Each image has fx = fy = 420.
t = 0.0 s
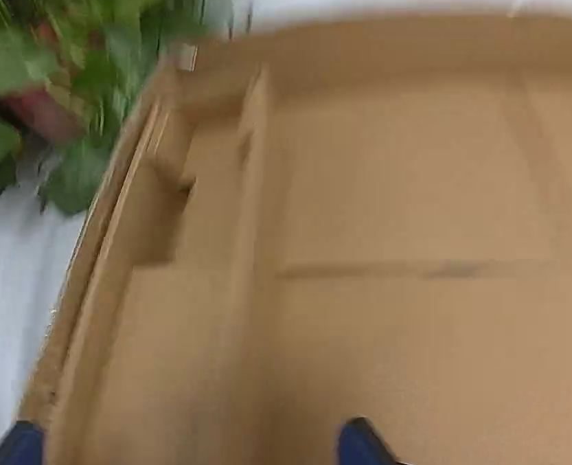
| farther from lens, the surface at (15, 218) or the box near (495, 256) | the surface at (15, 218) |
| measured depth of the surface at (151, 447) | 15.7 centimetres |
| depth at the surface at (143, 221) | 25.1 centimetres |
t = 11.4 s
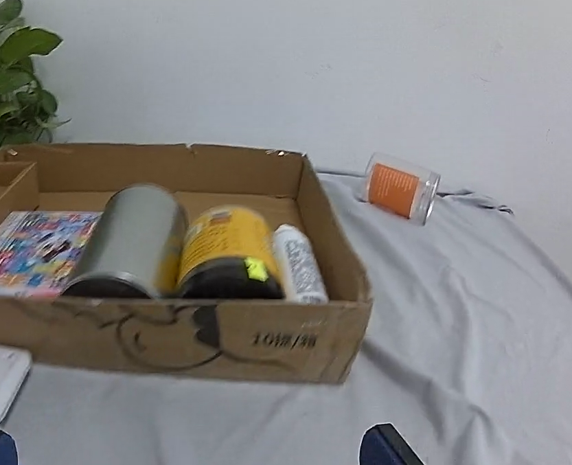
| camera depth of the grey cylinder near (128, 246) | 33.1 centimetres |
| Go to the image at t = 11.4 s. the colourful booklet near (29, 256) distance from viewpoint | 36.6 centimetres |
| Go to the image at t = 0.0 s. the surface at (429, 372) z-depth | 19.3 centimetres |
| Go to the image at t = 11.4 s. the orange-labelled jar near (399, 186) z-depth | 67.5 centimetres |
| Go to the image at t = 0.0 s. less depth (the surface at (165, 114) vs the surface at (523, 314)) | the surface at (523, 314) |
